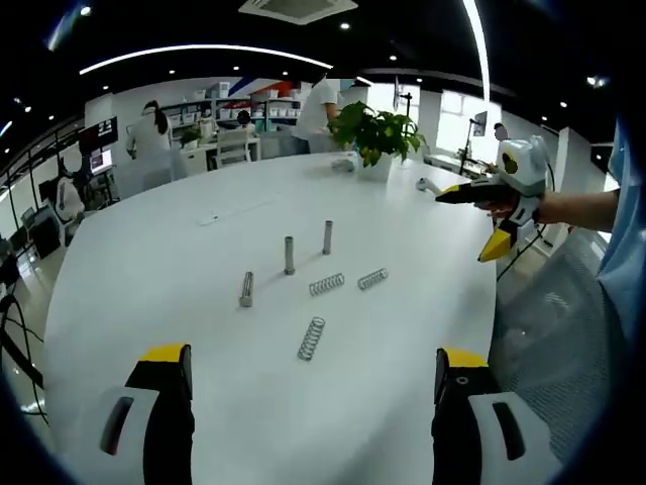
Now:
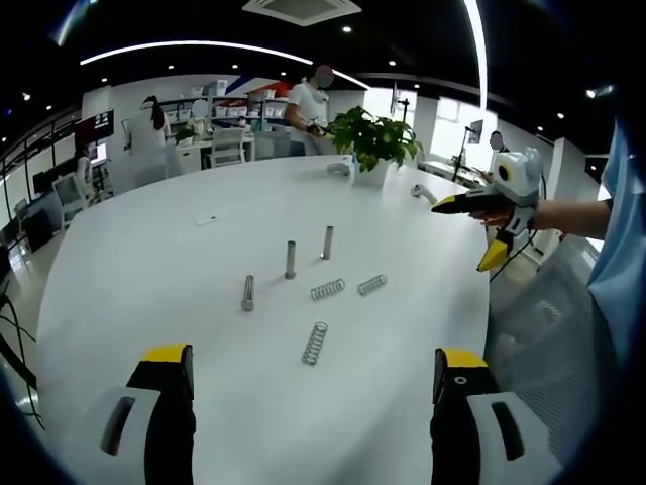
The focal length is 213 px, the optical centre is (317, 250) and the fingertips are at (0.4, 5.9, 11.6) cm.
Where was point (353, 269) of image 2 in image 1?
[354, 263]
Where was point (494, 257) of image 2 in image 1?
[496, 247]
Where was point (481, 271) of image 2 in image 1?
[483, 261]
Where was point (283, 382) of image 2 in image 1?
[277, 379]
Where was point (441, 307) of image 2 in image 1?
[446, 301]
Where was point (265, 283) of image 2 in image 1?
[265, 279]
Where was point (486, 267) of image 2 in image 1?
[487, 257]
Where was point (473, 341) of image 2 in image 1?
[479, 337]
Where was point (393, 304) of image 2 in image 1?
[394, 299]
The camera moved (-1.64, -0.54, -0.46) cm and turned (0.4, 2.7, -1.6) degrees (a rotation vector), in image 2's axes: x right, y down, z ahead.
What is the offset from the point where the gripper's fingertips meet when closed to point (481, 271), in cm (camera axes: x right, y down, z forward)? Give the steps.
Match in image 1: (483, 261)
Lens distortion: too large to triangulate
Depth ≈ 19.3 cm
Right of the camera ≈ 19.0 cm
Down from the camera ≈ 2.4 cm
From the fingertips = (right, down, depth) - fingertips = (19.0, 2.4, 19.3) - (0.4, 5.9, 11.6) = (18.6, -3.5, 7.7) cm
Between the fingers? no
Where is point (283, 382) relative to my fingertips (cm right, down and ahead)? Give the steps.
Match in image 1: (277, 379)
Lens distortion: noticeable, but triangulation still works here
Corrected for the turn = (277, 379) rotated by (-0.4, -2.7, 1.6) degrees = (263, 381)
Shift in x = 263 - 283 = -20 px
Pixels from centre = 263 - 317 = -54 px
Depth = (focal length * move right - pixels from centre * move ahead) / shift = (213 * (-1.64) - (-54) * (-0.46)) / (-20) = (-349.32 - 24.84) / (-20) = -374.16 / (-20) = 18.7 cm
Right of the camera ≈ -3.6 cm
Down from the camera ≈ 13.5 cm
From the fingertips = (right, down, depth) - fingertips = (-3.6, 13.5, 18.7) - (0.4, 5.9, 11.6) = (-4.0, 7.6, 7.1) cm
Between the fingers? no
